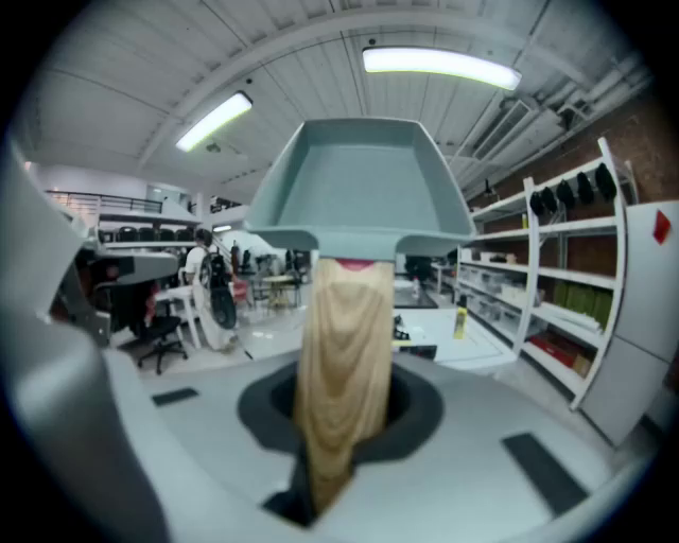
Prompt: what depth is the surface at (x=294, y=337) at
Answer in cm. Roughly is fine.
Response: It's 223 cm away.

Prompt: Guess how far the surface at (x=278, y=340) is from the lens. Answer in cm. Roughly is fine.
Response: 212 cm.

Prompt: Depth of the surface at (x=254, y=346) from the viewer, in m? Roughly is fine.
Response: Close to 1.95 m.

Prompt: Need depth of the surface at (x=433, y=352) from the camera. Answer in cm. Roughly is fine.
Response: 50 cm, roughly.

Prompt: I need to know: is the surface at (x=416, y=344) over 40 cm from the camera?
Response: Yes.

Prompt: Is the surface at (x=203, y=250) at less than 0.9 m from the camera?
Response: No.

